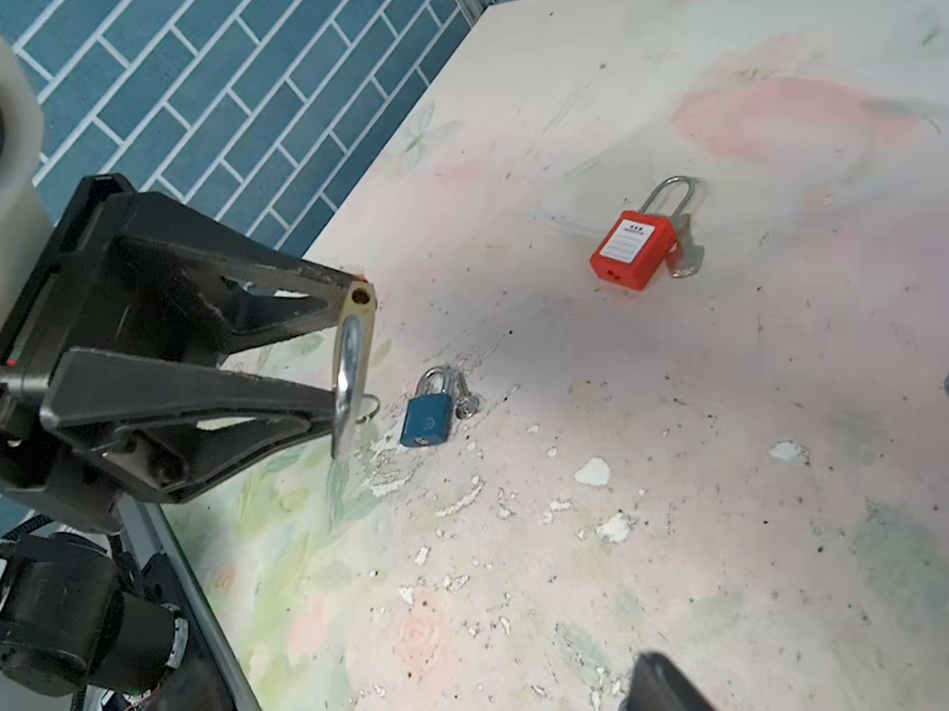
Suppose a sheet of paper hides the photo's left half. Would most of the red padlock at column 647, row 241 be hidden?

no

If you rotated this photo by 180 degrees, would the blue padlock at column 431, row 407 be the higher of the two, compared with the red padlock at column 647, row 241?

yes

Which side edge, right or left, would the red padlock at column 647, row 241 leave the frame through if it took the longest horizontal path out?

left

